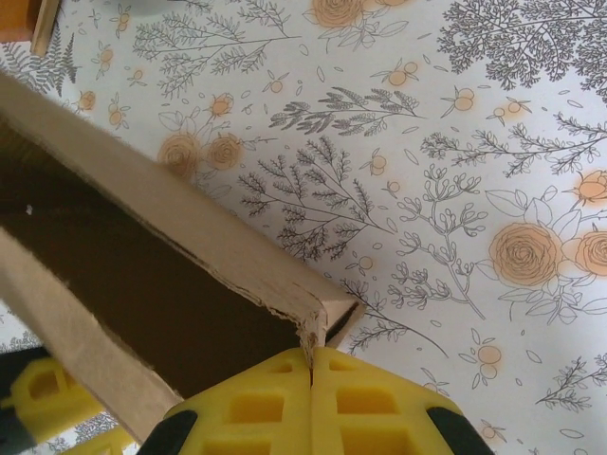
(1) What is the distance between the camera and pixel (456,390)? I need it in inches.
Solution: 9.1 in.
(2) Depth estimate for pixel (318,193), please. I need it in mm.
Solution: 266 mm.
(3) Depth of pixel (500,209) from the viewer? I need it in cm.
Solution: 23.1 cm.
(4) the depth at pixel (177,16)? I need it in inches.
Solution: 12.3 in.
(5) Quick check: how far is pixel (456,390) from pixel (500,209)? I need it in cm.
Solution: 11.7 cm.
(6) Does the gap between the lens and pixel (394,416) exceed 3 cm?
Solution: Yes.
